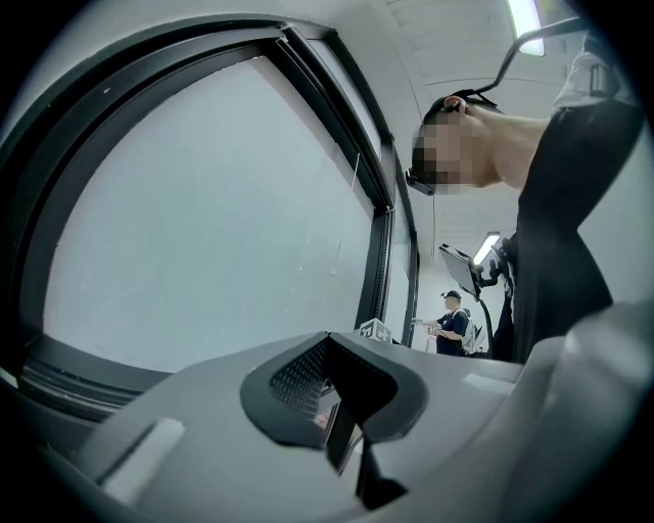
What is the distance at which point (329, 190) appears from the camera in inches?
18.48

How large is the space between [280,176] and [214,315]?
316mm

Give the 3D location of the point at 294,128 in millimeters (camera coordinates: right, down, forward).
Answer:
(-91, -363, 340)

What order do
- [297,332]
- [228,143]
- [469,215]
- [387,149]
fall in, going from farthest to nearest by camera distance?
[469,215] > [387,149] > [297,332] > [228,143]

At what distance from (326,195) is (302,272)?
0.250m

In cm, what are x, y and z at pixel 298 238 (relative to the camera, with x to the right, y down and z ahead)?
(-7.2, -5.5, 37.4)

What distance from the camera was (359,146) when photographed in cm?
46.3

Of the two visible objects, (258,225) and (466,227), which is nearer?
(258,225)

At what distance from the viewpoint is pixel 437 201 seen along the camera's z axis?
1.790 m

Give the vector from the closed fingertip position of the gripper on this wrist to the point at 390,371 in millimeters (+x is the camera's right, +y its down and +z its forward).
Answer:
(20, -3, -52)

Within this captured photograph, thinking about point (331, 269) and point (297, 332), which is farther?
point (331, 269)

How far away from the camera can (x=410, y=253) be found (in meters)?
2.600

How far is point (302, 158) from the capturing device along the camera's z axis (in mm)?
374

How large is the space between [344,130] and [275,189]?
13.26 inches

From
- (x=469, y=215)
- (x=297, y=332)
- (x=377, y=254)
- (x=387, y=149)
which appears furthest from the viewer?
(x=469, y=215)

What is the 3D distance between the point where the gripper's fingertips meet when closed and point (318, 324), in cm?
35.2

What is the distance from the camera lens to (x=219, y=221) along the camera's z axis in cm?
22.4

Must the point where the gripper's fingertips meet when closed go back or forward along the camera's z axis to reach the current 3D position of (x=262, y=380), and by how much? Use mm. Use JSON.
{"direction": "back", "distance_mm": 58}

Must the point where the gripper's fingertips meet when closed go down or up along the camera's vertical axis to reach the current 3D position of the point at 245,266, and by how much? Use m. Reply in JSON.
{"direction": "up", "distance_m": 0.043}

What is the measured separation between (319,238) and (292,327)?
0.817ft

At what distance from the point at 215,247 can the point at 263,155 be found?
218 mm

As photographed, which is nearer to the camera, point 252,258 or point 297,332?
point 252,258

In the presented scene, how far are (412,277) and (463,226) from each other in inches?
48.45

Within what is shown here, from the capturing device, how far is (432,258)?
304.1 cm

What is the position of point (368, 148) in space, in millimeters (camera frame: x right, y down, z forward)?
(145, -403, 473)

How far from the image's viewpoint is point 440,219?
2.067 metres

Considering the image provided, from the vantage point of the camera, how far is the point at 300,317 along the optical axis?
0.380m
